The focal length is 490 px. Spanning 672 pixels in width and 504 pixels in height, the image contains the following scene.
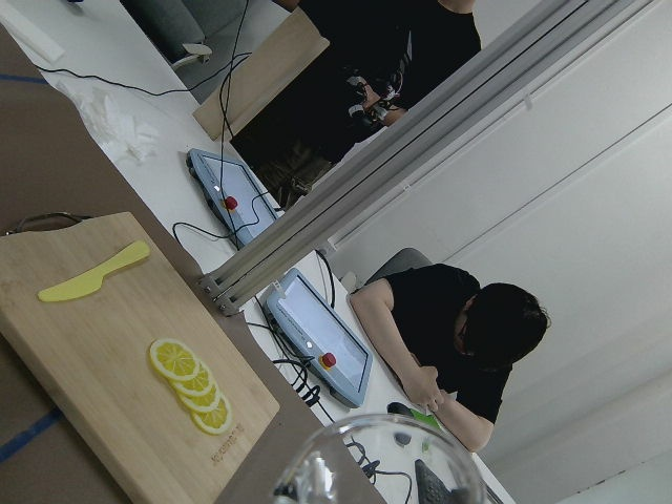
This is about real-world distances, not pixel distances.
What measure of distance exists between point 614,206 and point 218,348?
7.443 ft

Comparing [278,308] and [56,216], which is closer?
[56,216]

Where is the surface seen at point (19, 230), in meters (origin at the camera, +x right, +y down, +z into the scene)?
(-0.331, -0.021, 0.505)

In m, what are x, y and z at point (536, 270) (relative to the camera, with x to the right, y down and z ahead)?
(1.012, 0.102, 2.472)

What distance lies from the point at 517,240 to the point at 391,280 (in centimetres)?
128.7

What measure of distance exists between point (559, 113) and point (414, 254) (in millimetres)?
1062

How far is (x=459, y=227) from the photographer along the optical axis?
2506mm

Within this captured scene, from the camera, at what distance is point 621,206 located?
230.5 centimetres

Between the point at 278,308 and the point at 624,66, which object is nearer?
the point at 278,308

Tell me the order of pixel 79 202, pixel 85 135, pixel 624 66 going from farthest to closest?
pixel 624 66 > pixel 85 135 > pixel 79 202

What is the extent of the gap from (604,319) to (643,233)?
46.7 centimetres

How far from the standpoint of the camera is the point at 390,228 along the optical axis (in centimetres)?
259.7

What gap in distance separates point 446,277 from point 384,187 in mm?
900

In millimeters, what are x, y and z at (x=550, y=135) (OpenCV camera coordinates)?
(1009, -541, 2295)

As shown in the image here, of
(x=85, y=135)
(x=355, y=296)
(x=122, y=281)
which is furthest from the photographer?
(x=355, y=296)

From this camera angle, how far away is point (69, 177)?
616mm

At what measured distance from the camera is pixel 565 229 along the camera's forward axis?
2.387 m

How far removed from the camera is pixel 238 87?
125.4cm

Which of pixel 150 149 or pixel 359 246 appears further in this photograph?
pixel 359 246

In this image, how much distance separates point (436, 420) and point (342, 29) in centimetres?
103.7

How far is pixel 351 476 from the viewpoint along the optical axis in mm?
265

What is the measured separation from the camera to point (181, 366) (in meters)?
0.532

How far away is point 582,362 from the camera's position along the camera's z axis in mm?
2518
